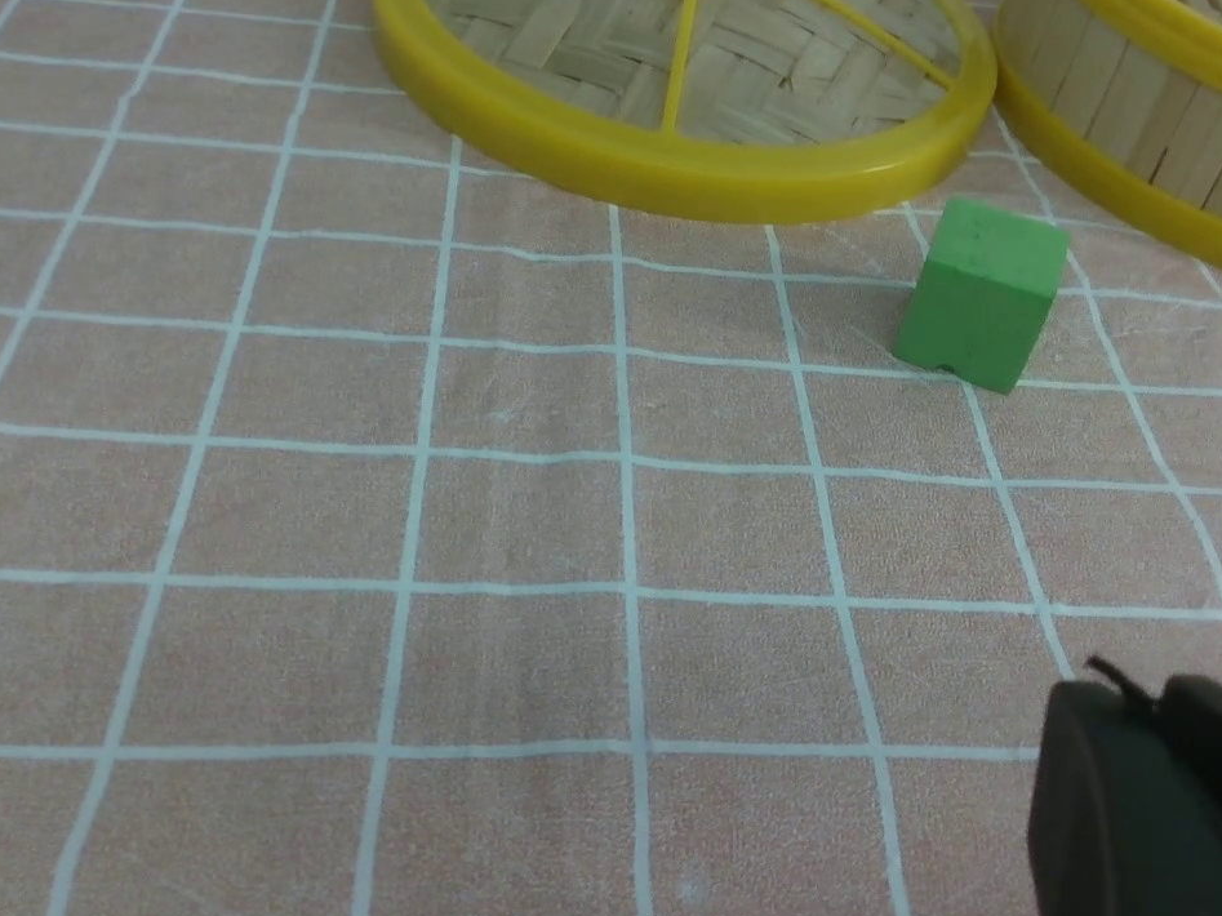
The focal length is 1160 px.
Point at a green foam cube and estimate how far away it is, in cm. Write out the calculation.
Position in the image: (982, 297)
Endpoints: (954, 373), (1012, 215)
Size in the image = sqrt((1012 - 954)^2 + (373 - 215)^2) = 168 px
Physical size ≈ 4.4 cm
Depth = focal length * physical size / size in the image = 1160 * 4.4 / 168 = 30.4 cm
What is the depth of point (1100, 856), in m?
0.097
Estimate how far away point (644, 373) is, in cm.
29.3
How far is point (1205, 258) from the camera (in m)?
0.369
